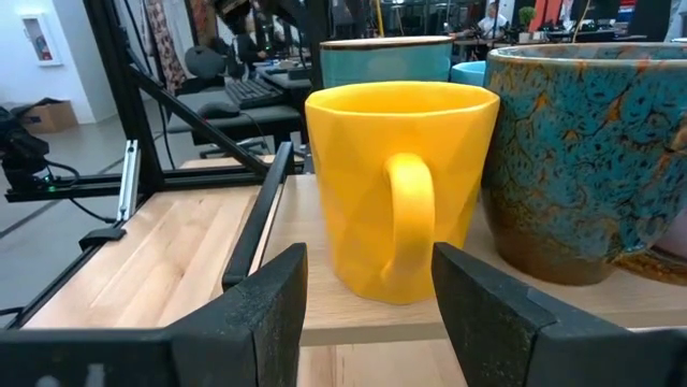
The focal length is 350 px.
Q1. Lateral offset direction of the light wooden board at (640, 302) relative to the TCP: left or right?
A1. right

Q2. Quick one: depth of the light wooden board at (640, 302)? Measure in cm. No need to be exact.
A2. 17 centimetres

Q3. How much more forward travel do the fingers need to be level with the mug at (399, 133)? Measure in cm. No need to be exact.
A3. 4 centimetres

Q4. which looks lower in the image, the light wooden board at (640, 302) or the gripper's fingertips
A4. the light wooden board at (640, 302)

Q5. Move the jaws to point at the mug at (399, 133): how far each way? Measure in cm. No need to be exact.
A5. 1 centimetre to the right, 3 centimetres up

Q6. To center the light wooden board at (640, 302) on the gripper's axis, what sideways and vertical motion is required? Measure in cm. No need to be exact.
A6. 14 centimetres right, then 5 centimetres down

